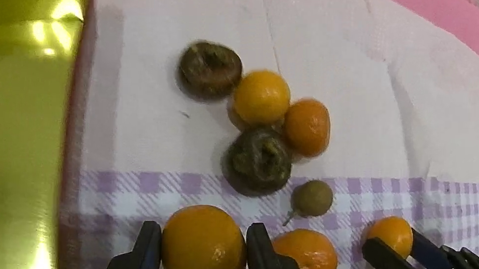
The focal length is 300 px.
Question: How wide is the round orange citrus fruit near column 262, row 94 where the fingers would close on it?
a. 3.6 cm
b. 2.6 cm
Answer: a.

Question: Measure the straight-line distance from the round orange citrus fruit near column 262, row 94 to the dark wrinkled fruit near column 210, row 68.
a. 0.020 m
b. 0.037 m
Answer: b.

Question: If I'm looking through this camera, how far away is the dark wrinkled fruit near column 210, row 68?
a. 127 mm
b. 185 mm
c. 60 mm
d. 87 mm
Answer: b.

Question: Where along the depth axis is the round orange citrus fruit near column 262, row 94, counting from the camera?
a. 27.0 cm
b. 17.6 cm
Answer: b.

